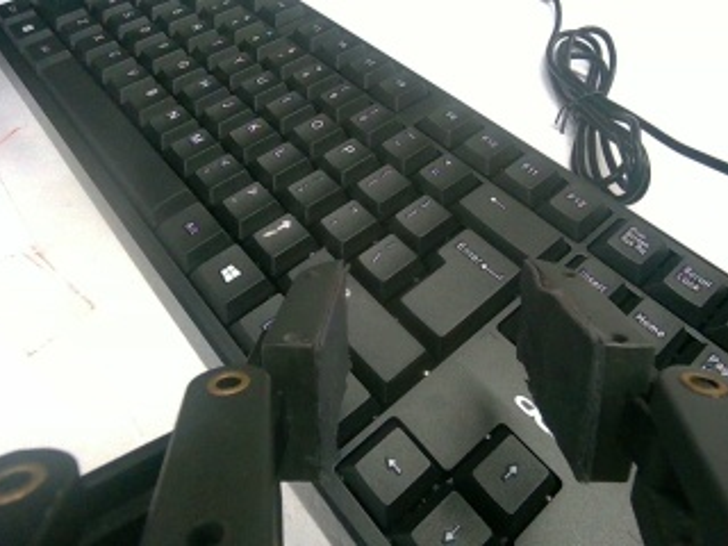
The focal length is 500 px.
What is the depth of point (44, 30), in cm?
22.8
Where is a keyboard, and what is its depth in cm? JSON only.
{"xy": [283, 155], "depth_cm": 17.3}
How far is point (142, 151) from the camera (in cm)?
17.9
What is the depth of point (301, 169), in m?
0.170
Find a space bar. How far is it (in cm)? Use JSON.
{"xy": [158, 194], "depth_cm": 16.6}
